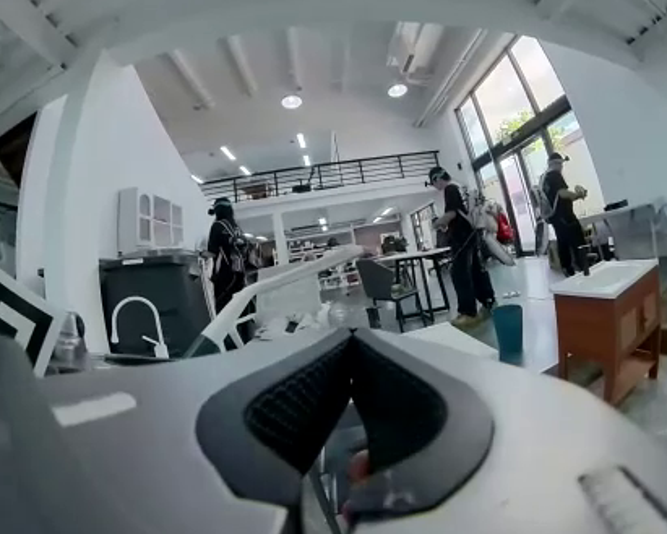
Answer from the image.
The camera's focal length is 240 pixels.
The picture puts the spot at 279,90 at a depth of 621 cm.
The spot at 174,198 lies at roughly 319 cm from the camera.
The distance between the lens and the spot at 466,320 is 220 cm.
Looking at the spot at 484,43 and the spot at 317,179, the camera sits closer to the spot at 484,43.
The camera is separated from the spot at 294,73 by 527 cm.
